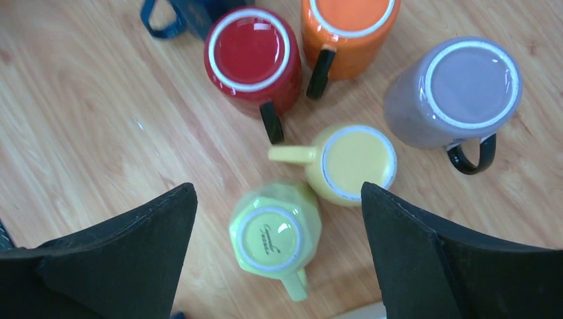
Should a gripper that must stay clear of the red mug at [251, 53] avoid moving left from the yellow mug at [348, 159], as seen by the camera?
yes
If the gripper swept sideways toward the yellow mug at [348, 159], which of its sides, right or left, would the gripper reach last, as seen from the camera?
right
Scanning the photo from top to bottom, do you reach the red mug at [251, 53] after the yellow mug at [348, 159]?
no
